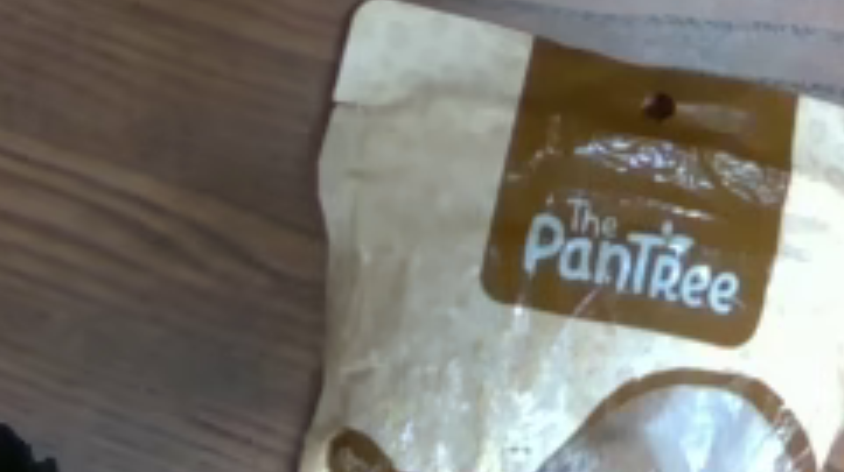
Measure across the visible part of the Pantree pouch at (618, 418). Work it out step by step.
Physical size ≈ 12.6 cm
Edges: (328, 363), (820, 457)
Size in pixels = √((820 − 328)² + (457 − 363)²) = 501 px
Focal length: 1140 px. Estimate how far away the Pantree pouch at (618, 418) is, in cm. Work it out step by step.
Depth = focal length × physical size / size in pixels = 1140 × 12.6 / 501 = 28.7 cm
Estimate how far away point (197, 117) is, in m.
0.28
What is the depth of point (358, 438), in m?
0.27
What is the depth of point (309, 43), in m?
0.29
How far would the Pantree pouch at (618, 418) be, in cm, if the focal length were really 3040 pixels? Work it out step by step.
Depth = focal length × physical size / size in pixels = 3040 × 12.6 / 501 = 76.5 cm
